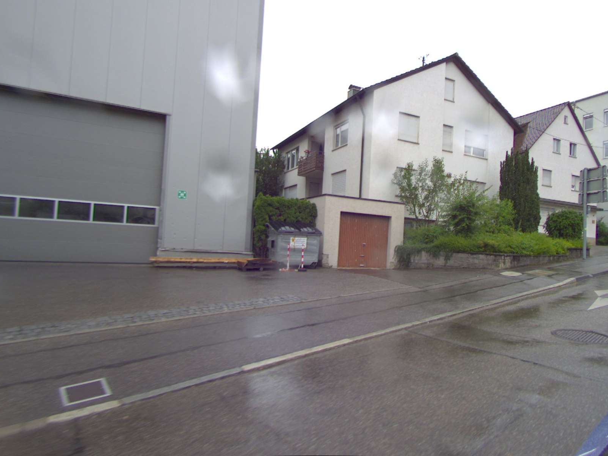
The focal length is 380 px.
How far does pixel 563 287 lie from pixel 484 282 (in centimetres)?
216

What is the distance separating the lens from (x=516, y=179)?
19.7 meters

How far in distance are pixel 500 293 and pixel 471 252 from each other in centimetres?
470

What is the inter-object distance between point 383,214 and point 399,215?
0.79 m

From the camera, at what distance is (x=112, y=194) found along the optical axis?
12.8m

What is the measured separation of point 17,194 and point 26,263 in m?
2.11

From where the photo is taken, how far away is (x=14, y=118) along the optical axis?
1182 cm

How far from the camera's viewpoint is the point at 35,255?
39.4ft

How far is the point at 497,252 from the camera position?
12.4 m

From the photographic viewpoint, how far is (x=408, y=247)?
15303 mm

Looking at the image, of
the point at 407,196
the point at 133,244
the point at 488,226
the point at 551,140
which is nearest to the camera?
the point at 133,244

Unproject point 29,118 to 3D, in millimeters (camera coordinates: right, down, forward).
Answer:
(-8417, -3236, 11952)

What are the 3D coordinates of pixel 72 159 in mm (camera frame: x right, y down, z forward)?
(-7396, -2107, 12376)

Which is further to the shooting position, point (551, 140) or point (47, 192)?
point (551, 140)

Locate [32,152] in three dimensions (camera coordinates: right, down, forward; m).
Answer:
(-8.34, -2.24, 11.99)

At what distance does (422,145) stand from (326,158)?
19.5ft

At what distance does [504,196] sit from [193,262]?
54.9 ft

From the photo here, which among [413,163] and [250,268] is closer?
[250,268]

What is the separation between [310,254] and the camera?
13.5 meters

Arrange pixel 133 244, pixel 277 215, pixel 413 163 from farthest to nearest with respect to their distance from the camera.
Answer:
pixel 413 163 > pixel 277 215 > pixel 133 244

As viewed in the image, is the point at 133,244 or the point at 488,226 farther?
the point at 488,226

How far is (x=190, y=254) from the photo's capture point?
522 inches

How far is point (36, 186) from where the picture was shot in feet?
39.5
